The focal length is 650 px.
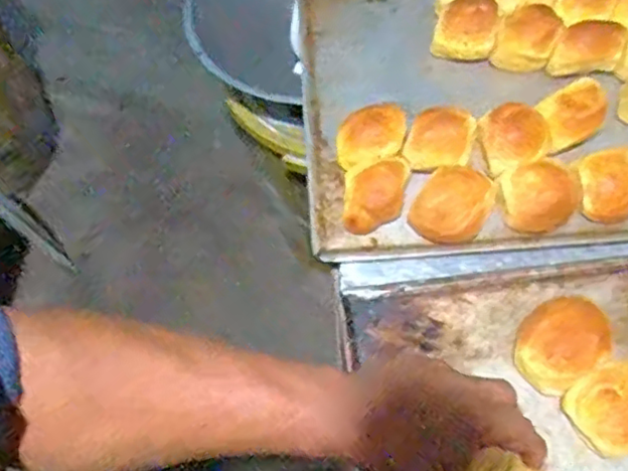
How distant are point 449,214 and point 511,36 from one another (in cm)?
19.9

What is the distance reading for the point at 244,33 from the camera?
1176 mm

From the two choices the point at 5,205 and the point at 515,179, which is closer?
the point at 515,179

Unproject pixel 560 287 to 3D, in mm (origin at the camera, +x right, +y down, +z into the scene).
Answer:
(211, 44, 558)

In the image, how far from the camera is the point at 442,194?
0.562 meters

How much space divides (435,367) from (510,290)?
0.153m

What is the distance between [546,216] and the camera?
1.870 feet

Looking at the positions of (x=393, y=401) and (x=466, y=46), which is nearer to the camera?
(x=393, y=401)

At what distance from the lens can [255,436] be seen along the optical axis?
0.393 m

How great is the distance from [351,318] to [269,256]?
0.745 metres

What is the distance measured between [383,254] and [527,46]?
0.821ft

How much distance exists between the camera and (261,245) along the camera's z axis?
126.8 centimetres

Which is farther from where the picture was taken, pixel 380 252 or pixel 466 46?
pixel 466 46

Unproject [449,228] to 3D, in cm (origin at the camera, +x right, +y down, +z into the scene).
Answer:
(11.7, -0.6, 56.2)

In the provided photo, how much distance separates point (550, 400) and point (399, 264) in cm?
16.3

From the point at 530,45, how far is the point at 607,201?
0.556 feet

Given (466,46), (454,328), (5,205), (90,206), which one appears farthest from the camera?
(90,206)

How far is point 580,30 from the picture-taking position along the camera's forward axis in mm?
621

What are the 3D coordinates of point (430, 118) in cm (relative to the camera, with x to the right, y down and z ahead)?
(10.5, -10.6, 58.7)

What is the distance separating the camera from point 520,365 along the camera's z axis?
0.511 meters

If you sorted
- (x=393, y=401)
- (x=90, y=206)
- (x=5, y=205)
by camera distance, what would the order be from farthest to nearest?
1. (x=90, y=206)
2. (x=5, y=205)
3. (x=393, y=401)

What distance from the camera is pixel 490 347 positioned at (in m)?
0.542

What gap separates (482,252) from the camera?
0.572 meters
